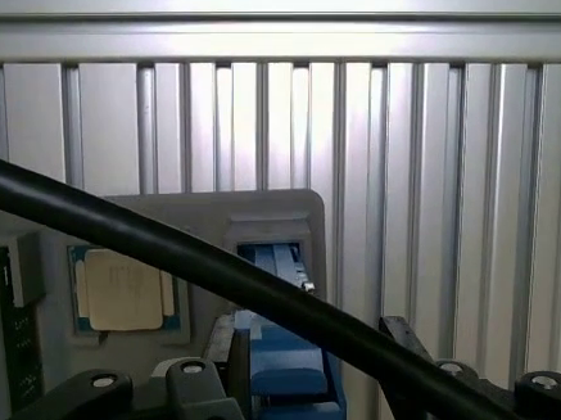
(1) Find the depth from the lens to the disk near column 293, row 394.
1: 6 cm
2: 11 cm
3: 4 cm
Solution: 2: 11 cm
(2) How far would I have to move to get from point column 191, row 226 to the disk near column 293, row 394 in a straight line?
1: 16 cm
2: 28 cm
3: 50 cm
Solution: 1: 16 cm
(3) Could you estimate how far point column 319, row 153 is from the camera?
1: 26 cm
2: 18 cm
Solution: 1: 26 cm
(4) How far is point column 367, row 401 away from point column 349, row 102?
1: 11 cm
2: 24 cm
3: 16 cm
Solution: 3: 16 cm
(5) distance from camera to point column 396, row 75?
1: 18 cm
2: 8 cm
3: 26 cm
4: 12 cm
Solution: 3: 26 cm
